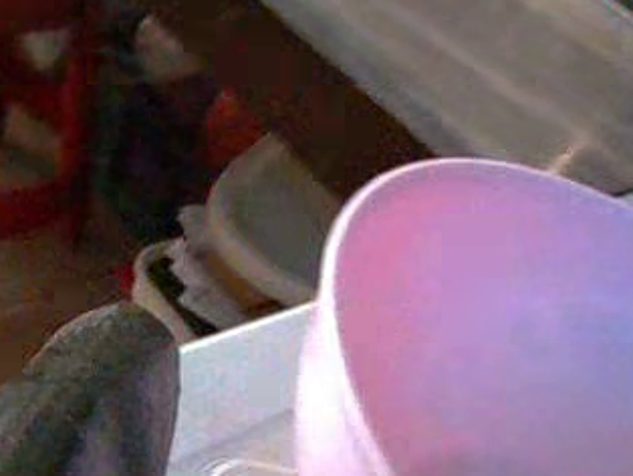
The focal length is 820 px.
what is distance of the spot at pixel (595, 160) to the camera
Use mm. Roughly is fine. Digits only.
417
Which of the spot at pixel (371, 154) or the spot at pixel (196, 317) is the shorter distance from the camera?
spot at pixel (371, 154)
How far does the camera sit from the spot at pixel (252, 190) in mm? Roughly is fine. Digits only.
957
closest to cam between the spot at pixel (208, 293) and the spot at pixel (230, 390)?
spot at pixel (230, 390)
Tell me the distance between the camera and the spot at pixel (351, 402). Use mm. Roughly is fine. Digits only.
109
